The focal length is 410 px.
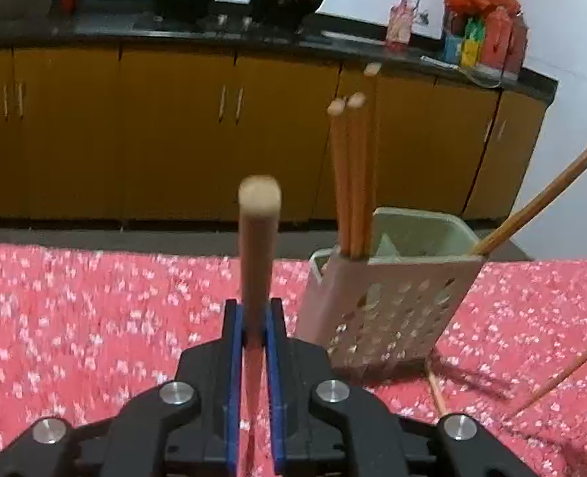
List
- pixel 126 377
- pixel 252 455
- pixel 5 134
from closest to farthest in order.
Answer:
pixel 252 455 → pixel 126 377 → pixel 5 134

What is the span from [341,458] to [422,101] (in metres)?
1.649

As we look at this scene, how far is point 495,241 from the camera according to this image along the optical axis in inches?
11.36

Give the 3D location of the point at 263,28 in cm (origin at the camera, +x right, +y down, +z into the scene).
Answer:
(-9.9, -78.1, 140.0)

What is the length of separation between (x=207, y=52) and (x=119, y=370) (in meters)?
1.156

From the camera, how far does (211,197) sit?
1.532 meters

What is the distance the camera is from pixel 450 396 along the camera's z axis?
0.356 meters

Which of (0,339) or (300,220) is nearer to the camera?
(0,339)

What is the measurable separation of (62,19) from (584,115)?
2.319 m

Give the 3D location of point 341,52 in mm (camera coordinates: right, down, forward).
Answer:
(178, -645, 1333)

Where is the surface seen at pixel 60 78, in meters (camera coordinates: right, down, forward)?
(-0.751, -0.514, 1.113)

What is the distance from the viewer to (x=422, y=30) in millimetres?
1917

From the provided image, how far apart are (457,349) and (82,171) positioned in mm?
1344

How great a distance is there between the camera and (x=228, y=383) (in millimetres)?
80

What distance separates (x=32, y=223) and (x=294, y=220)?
1.080 m

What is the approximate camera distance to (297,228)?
1737mm

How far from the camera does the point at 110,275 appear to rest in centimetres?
40.3

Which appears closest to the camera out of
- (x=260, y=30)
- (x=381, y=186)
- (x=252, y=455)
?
(x=252, y=455)

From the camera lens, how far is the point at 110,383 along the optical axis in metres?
0.299

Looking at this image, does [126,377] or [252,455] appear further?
[126,377]

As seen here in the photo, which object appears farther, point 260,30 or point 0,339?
point 260,30

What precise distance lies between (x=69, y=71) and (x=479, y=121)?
163.7 cm

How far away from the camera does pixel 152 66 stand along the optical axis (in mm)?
1189
